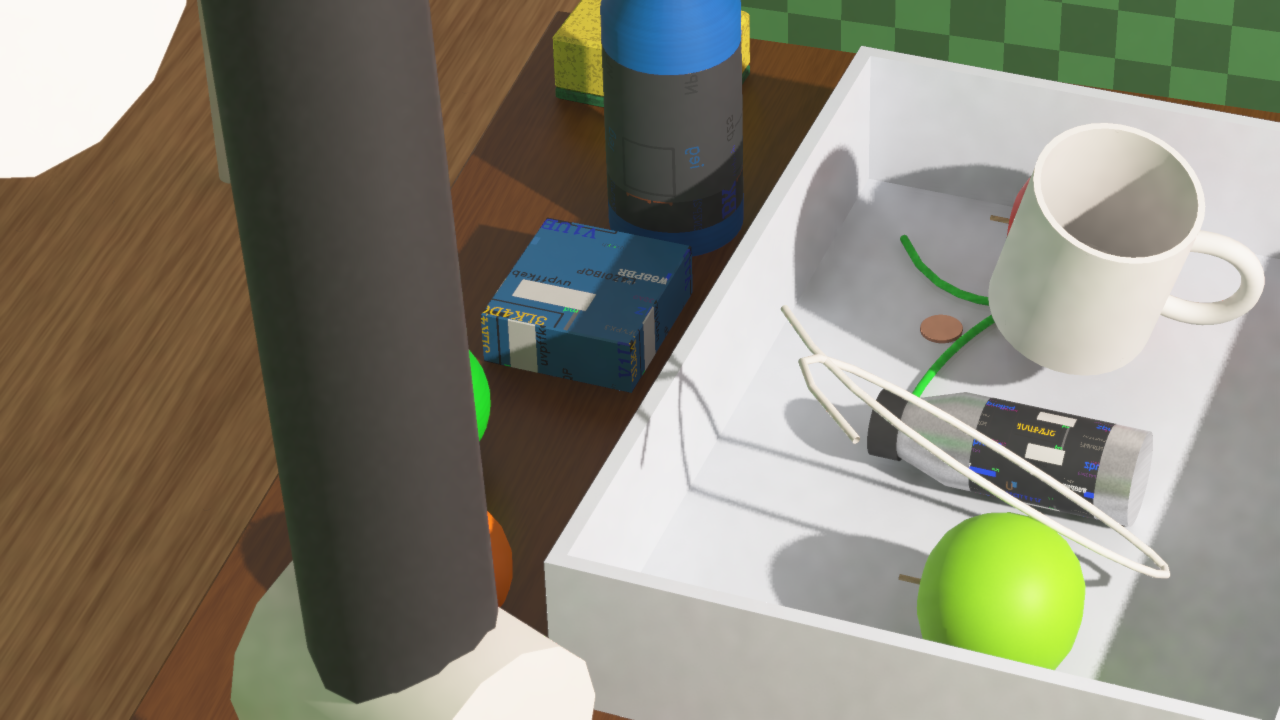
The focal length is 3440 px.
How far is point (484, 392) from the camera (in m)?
1.510
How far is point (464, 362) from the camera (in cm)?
112.6
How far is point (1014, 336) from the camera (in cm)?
151.0
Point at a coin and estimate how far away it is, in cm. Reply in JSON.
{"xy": [941, 329], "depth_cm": 159.8}
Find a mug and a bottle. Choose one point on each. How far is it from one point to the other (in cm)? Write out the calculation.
Mug: at (1115, 214), depth ≈ 152.8 cm
Bottle: at (1034, 437), depth ≈ 147.4 cm
Offset across the image ≈ 10.7 cm
Depth offset = 152.8 − 147.4 = 5.4 cm
Straight-line distance = √(offset across the image² + depth offset²) = √(10.7² + 5.4²) = 12.0 cm
